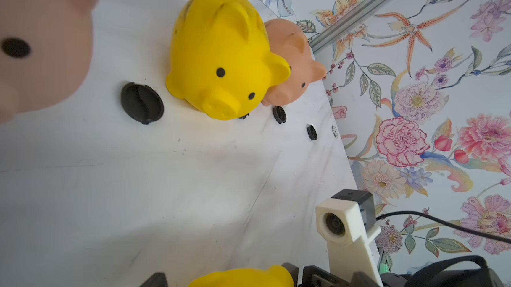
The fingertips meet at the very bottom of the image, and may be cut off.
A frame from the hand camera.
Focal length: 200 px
Input: How far do the fingertips need to slide left or right to match up with the yellow piggy bank at (225, 68) (m)?
Output: The sideways correction needed to align the end effector with the yellow piggy bank at (225, 68) is 0.028 m to the left.
Input: How far do the fingertips need to slide left or right to match up with the peach-pink piggy bank at (287, 37) (m)?
Output: The sideways correction needed to align the end effector with the peach-pink piggy bank at (287, 37) is 0.035 m to the right.
Input: What is the distance between the camera and the peach-pink piggy bank at (287, 37) (m)?
Output: The depth of the peach-pink piggy bank at (287, 37) is 0.255 m.
Input: Quick one: in the hand's frame, is the yellow piggy bank at (225, 68) up or down from the tool line, and how far (m)?
Output: In the end effector frame, the vertical misalignment between the approach axis and the yellow piggy bank at (225, 68) is 0.085 m up.
Input: How far forward, along the gripper's axis, is the yellow piggy bank at (225, 68) from the tips of the jaws (m)?
Output: For the fingertips to be even with the yellow piggy bank at (225, 68), the arm must advance 0.122 m.
